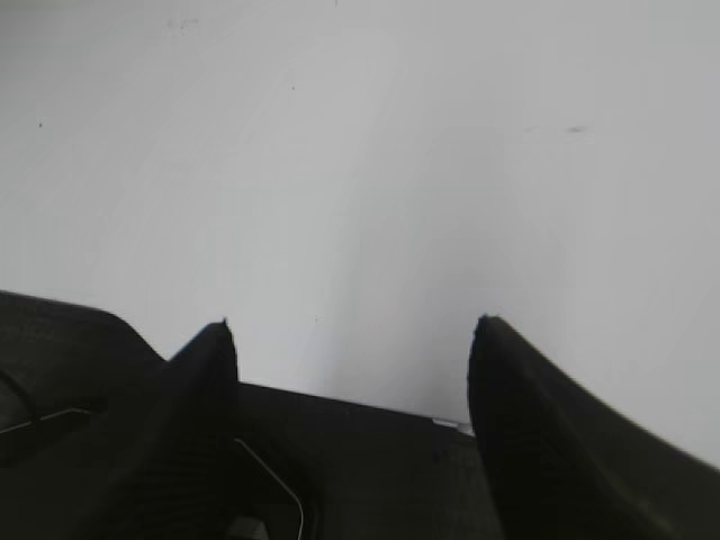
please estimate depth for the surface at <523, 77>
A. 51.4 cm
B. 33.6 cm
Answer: B
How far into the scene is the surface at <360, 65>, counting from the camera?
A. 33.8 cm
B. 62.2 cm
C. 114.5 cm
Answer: A
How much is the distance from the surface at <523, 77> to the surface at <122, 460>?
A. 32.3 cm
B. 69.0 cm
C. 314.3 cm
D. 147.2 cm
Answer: A
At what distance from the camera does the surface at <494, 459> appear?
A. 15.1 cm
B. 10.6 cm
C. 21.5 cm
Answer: B
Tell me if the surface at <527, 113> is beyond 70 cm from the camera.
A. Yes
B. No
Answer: B
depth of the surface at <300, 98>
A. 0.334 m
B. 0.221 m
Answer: A
